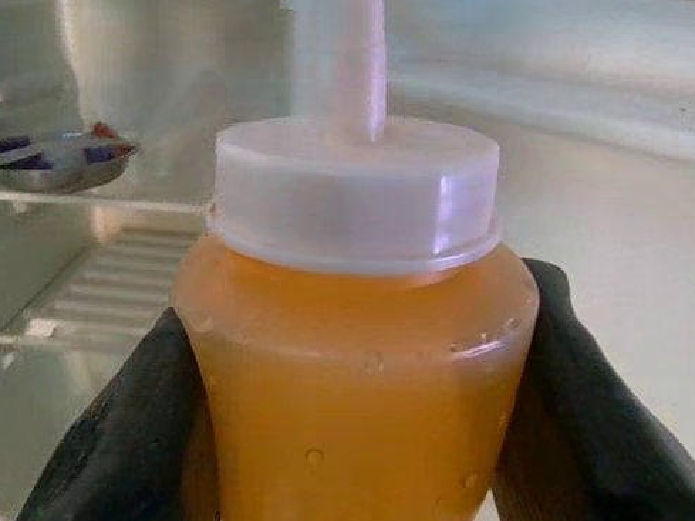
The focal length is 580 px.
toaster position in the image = Not in the image
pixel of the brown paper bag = Not found
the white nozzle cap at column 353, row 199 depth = 5.8 cm
